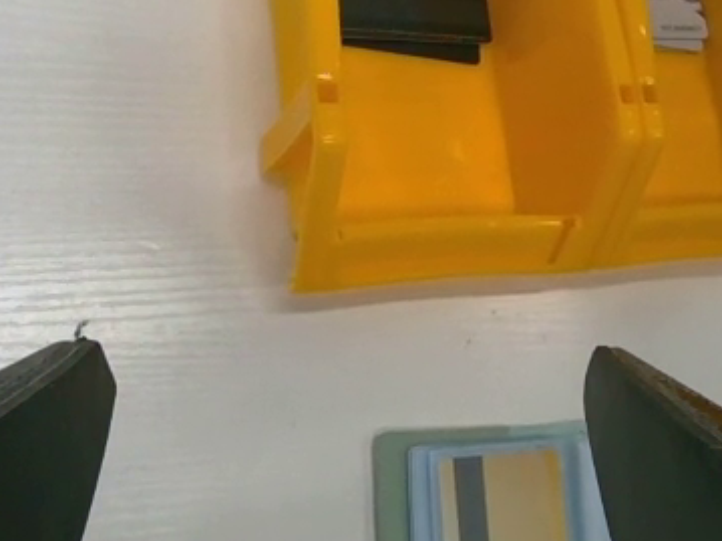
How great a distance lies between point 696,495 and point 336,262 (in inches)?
8.45

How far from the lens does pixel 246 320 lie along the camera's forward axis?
1.069 feet

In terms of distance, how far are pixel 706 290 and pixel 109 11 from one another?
0.29m

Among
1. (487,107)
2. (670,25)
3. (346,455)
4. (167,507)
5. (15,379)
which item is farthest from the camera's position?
(670,25)

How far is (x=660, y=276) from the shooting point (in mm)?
396

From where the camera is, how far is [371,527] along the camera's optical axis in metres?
0.33

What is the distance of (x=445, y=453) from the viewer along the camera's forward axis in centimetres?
34.3

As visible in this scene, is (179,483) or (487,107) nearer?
(179,483)

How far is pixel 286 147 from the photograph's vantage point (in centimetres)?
29.8

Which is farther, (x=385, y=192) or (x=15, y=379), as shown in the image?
(x=385, y=192)

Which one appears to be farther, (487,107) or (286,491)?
(487,107)

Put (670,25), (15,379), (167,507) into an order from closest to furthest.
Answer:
(15,379) → (167,507) → (670,25)

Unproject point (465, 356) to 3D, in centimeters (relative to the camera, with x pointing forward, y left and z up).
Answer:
(35.4, -4.2, -3.5)

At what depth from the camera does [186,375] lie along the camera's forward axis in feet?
1.03

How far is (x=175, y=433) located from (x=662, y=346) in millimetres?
217

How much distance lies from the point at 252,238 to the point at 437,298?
0.261ft

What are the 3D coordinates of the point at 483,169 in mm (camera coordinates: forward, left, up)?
(367, -52, 42)

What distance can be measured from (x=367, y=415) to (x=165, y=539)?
0.282ft

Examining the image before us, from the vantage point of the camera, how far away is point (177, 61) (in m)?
0.34

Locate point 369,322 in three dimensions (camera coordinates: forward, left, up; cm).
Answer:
(34.3, -0.3, -2.0)

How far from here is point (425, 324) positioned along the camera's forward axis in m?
0.35

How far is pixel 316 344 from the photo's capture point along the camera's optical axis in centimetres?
33.4

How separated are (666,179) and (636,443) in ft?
1.02
